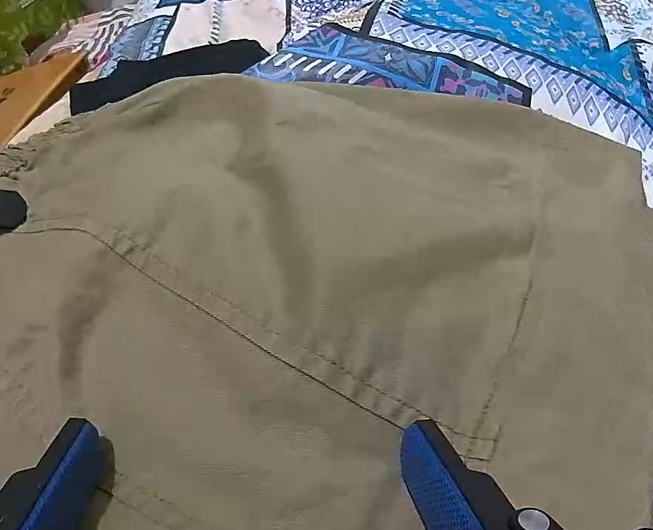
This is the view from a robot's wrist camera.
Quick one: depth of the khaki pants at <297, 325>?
It's about 138 mm away.
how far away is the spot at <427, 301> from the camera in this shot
About 148 mm from the camera.
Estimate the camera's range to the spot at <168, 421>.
112 mm from the camera.
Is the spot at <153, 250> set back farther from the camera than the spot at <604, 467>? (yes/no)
Yes
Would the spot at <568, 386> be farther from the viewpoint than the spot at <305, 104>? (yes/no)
No
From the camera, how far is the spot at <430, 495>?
Depth: 89 mm.
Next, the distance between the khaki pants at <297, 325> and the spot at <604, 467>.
Just about 108 mm.
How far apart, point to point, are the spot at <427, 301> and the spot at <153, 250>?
They're about 96 mm apart.
